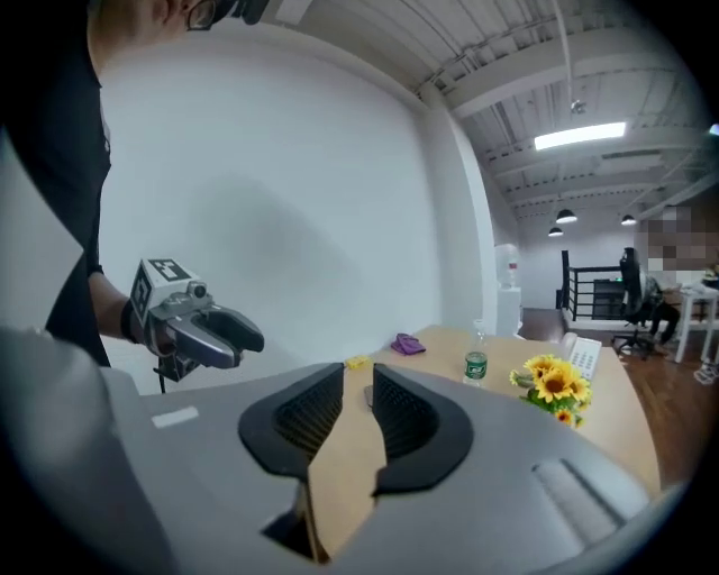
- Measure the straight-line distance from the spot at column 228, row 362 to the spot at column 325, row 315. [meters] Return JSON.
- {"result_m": 0.511}
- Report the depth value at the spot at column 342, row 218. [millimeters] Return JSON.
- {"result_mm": 688}
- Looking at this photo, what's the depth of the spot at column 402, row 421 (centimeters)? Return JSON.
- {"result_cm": 7.5}
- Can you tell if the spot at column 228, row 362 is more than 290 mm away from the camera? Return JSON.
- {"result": false}
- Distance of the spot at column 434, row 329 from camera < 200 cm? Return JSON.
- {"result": true}
